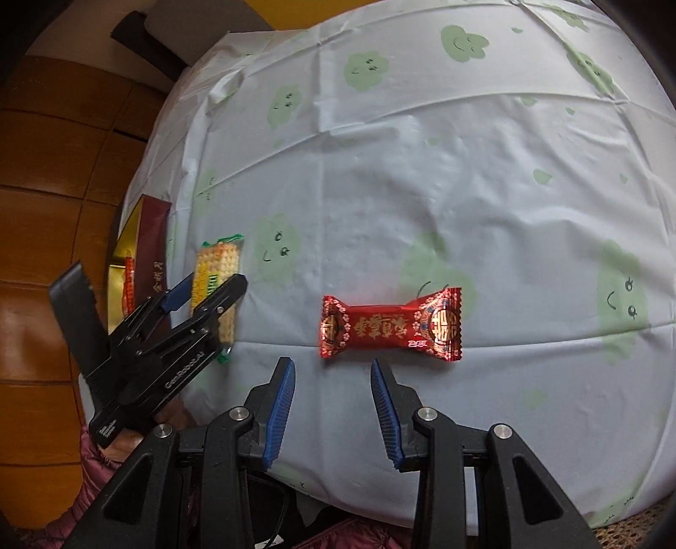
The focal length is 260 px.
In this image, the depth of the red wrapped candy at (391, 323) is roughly 0.132 m.
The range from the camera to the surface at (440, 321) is 0.124 m.
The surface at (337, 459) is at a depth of 0.156 m.
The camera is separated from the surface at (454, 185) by 0.134 m.
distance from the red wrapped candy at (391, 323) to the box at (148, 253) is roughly 0.320 m
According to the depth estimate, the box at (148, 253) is 0.279 m from the camera.
